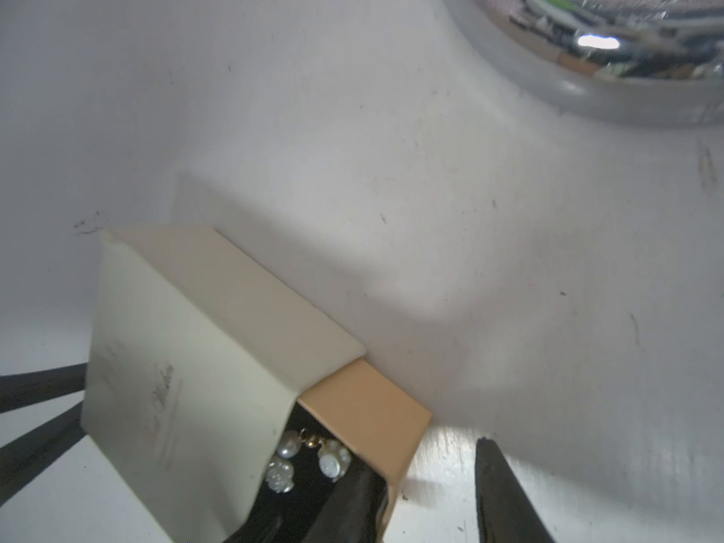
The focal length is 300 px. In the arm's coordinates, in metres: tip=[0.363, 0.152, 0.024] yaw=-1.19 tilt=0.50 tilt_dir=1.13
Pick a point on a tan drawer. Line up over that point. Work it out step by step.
Tan drawer: pixel (367, 409)
Going straight down, the gripper lands at: (412, 453)
Error right in the image ≈ -0.014 m
Error up in the image ≈ 0.013 m
Image right, in the arm's axes = (cos(yaw), sin(yaw)) = (cos(-1.19), sin(-1.19)) = (0.372, -0.928)
Image up, in the arm's axes = (-sin(yaw), cos(yaw)) = (0.928, 0.372)
Move = error right × image right + error up × image up = -0.014 × (0.372, -0.928) + 0.013 × (0.928, 0.372) = (0.007, 0.018) m
Target = tip + move = (0.363, 0.152) + (0.007, 0.018) = (0.370, 0.170) m
Distance to move = √(0.007² + 0.018²) = 0.019 m
Lined up to begin with (within 0.02 m)? 0.019 < 0.02, so yes
